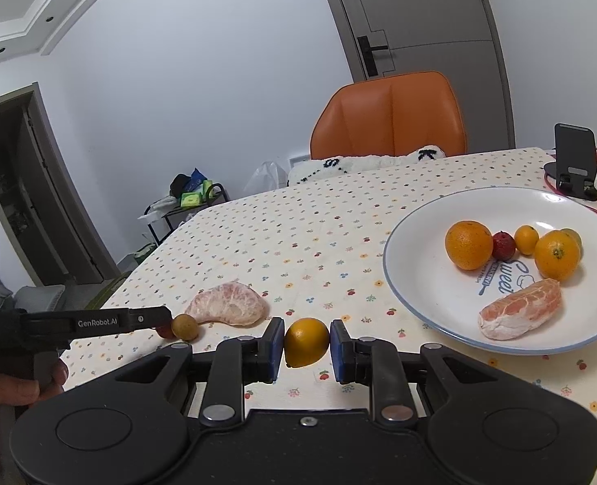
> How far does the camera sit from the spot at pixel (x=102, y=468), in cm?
3.3
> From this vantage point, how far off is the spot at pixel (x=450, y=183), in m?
0.384
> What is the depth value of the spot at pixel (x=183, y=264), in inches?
16.9
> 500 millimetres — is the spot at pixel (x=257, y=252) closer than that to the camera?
yes
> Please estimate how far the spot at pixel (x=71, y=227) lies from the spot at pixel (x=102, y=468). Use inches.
123.2
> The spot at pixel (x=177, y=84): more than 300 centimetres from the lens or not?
no
